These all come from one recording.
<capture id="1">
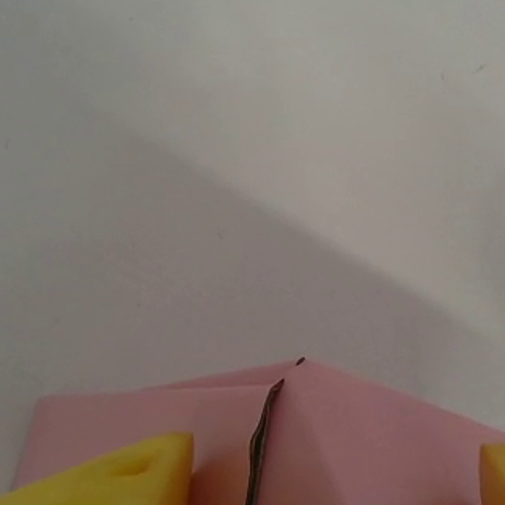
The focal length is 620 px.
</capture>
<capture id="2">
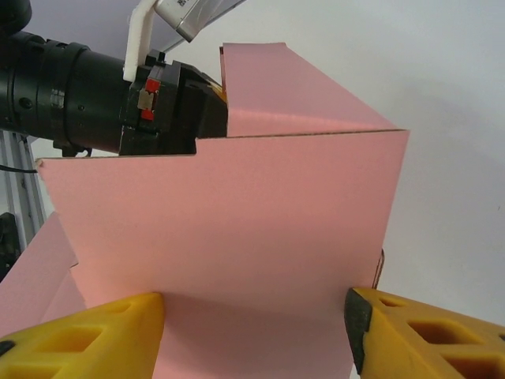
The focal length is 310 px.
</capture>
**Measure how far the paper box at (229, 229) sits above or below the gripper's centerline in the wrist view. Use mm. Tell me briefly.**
You need 26 millimetres up.

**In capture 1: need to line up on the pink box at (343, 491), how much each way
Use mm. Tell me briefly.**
I'd say 1 millimetre left and 0 millimetres down.

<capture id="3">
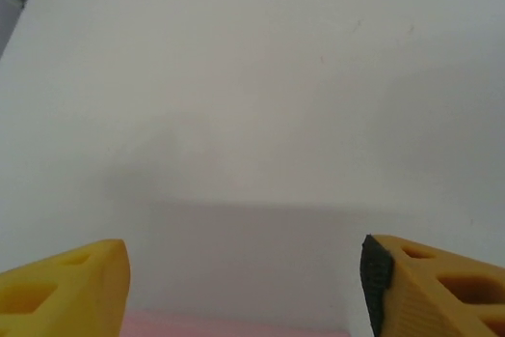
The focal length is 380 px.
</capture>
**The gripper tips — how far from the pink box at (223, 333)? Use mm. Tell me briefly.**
180 millimetres.

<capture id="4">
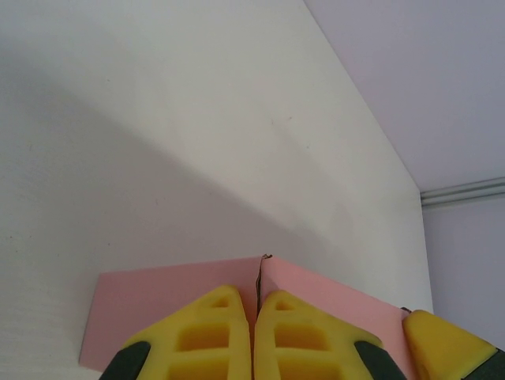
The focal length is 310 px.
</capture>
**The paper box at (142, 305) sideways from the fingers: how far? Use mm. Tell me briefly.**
Close to 44 millimetres left.

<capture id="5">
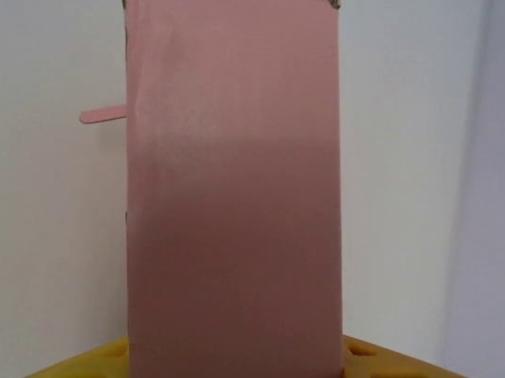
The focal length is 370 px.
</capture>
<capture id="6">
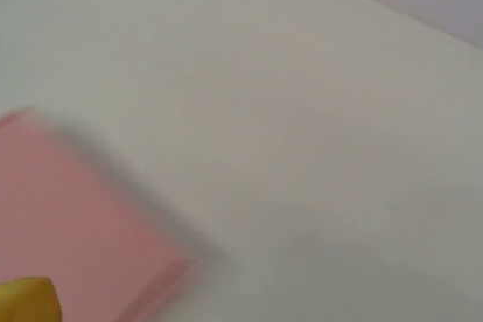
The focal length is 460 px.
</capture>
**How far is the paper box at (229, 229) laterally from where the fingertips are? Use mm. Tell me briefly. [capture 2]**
It's 8 millimetres left.

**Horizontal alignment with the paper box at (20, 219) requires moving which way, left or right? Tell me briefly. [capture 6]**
The paper box at (20, 219)? left.

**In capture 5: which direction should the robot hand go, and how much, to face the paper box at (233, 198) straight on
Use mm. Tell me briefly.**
1 millimetre left and 48 millimetres up.

